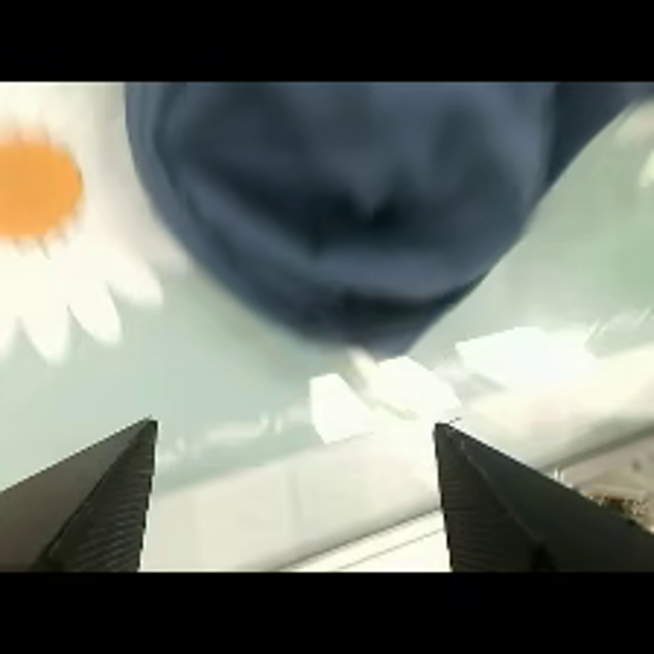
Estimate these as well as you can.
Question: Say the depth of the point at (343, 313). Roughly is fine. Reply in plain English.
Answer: The camera sees the point at (343, 313) at a depth of 28 cm.

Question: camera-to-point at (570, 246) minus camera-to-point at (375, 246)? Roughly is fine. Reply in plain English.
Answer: The additional distance from the camera to the point at (570, 246), beyond the point at (375, 246), is 4 cm.

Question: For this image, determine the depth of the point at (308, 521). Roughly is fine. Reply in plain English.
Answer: The estimated depth of the point at (308, 521) from the camera is 31 cm.

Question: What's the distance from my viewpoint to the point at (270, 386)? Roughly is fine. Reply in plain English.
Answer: The point at (270, 386) sits 28 cm from the camera.

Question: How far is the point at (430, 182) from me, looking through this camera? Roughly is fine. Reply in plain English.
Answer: The distance between the lens and the point at (430, 182) is 28 cm.

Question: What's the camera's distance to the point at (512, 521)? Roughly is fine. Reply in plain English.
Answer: The scene depth at the point at (512, 521) is 9 cm.

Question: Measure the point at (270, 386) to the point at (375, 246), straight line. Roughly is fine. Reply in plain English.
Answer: Going straight from the point at (270, 386) to the point at (375, 246) covers 7 cm.

